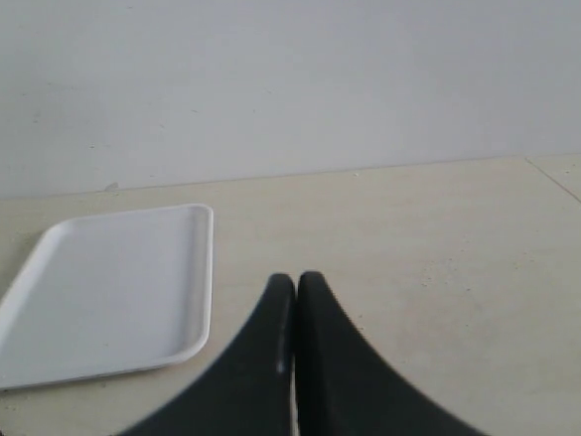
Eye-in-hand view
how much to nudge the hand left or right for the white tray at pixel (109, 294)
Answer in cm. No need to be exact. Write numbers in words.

left by eighteen centimetres

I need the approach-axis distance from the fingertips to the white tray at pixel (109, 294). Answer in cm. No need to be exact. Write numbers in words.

thirty centimetres

